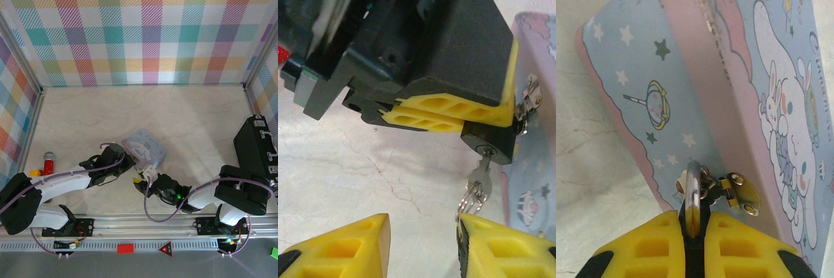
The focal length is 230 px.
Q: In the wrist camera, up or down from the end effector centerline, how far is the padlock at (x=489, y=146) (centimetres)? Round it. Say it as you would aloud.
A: Up: two centimetres
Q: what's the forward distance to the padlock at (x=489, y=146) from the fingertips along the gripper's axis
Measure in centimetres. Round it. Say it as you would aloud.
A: Three centimetres
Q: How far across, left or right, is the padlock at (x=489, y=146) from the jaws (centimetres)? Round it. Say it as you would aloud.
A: Right: three centimetres
